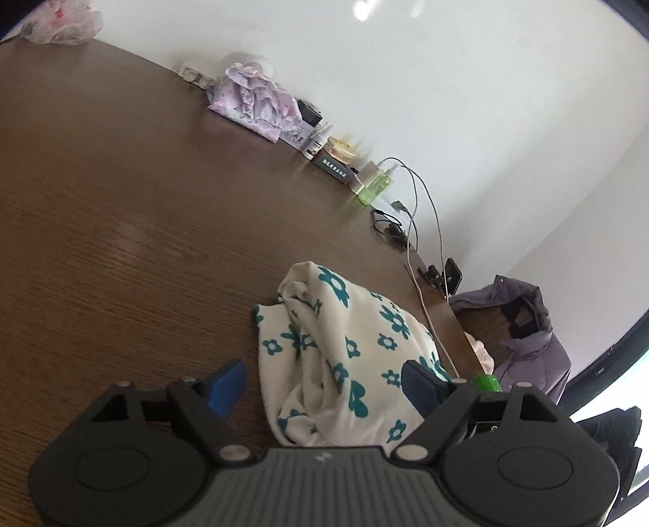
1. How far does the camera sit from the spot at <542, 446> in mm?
The camera is 52mm from the spot at <542, 446>.
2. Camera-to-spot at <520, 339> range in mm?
About 829mm.
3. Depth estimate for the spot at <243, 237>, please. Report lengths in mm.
That's 261mm.
